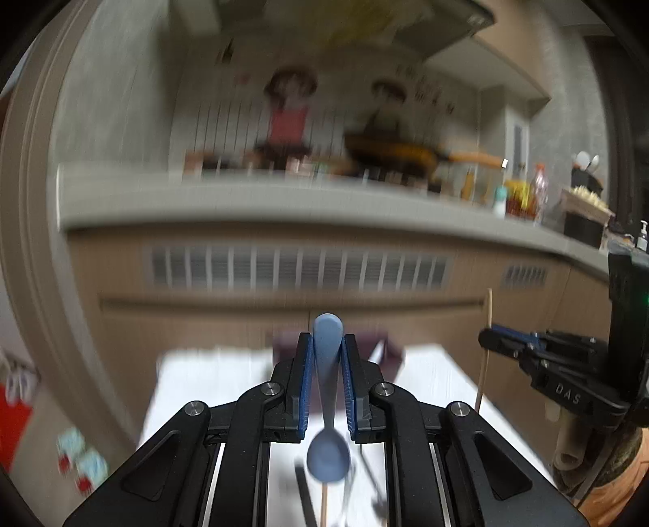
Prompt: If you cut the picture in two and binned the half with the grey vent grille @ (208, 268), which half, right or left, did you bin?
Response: left

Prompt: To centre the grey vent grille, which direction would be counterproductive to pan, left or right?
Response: right

